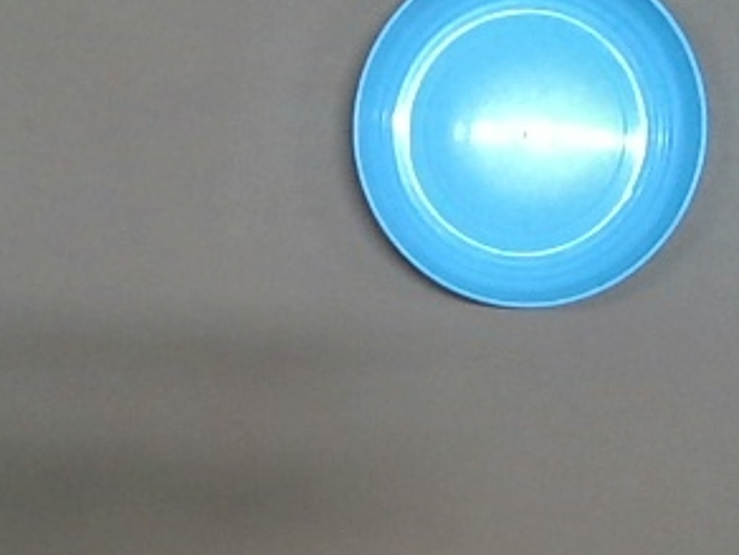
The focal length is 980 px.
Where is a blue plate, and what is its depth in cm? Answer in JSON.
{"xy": [532, 87], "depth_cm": 56.0}
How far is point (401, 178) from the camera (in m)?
0.564
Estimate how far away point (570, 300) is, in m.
0.556
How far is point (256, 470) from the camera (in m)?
0.596
